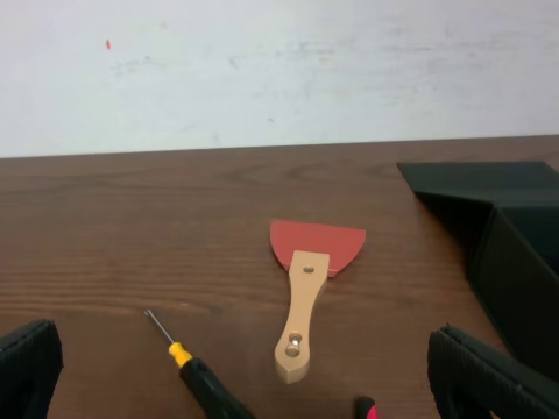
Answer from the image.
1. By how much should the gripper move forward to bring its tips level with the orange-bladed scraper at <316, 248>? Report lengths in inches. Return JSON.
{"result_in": 9.4}
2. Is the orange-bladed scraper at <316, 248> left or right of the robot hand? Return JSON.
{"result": "right"}
